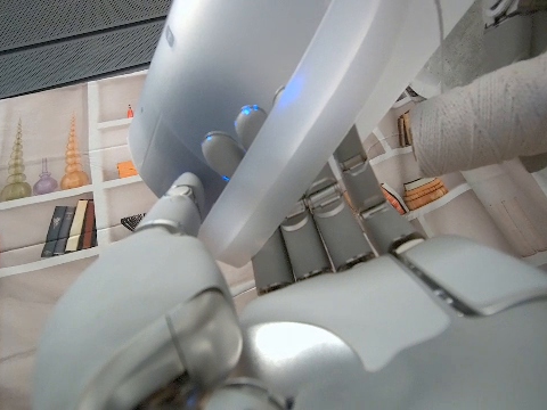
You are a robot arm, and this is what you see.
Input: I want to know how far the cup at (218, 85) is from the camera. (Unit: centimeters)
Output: It's about 11.6 centimeters away.
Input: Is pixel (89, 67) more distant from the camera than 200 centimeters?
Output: nope
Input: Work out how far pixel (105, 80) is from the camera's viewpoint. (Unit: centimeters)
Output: That's 68.0 centimeters.
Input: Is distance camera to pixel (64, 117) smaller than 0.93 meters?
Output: yep
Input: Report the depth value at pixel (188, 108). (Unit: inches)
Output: The camera is 5.0 inches from pixel (188, 108).
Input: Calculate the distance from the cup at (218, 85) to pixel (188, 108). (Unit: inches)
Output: I'd say 0.8 inches.
